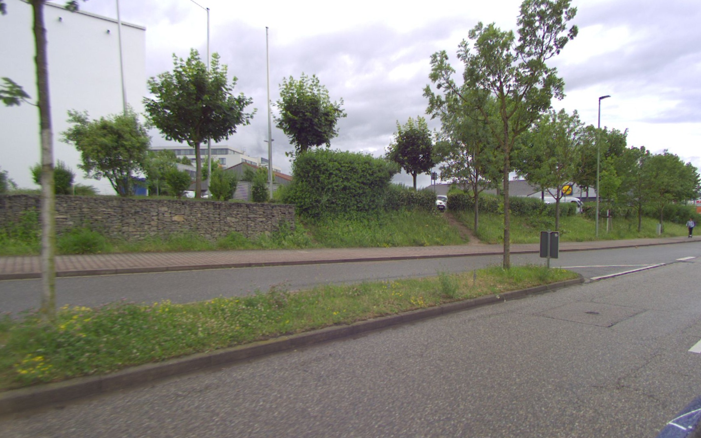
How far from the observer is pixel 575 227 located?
32708mm

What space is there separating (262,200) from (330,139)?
4211 mm

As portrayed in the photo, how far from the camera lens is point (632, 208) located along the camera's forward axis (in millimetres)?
47396

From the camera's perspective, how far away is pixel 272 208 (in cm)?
1538

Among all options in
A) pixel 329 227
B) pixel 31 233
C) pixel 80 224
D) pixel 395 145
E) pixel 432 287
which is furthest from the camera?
pixel 395 145

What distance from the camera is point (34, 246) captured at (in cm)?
1032

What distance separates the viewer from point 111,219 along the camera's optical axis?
12083 mm

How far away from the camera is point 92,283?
7305 millimetres

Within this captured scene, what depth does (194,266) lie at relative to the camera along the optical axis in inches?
376

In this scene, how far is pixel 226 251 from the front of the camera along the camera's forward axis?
40.9 ft

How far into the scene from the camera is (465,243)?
2019 cm

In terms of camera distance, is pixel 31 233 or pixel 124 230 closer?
pixel 31 233

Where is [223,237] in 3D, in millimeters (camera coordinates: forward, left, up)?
(13826, 4332, -604)

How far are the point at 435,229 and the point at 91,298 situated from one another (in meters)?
17.0

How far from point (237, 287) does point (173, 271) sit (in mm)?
2218

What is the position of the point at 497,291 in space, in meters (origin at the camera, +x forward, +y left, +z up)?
(8.18, -2.99, -1.41)

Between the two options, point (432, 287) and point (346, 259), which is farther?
point (346, 259)

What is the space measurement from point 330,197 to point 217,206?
5.14 metres

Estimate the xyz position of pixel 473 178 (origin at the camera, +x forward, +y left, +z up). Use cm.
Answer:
(2222, -677, 213)

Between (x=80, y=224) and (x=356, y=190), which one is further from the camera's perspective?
(x=356, y=190)

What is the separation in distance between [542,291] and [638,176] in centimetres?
4270

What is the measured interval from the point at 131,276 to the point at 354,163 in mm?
11398

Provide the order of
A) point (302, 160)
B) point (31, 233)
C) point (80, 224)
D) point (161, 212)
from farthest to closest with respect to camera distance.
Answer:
1. point (302, 160)
2. point (161, 212)
3. point (80, 224)
4. point (31, 233)
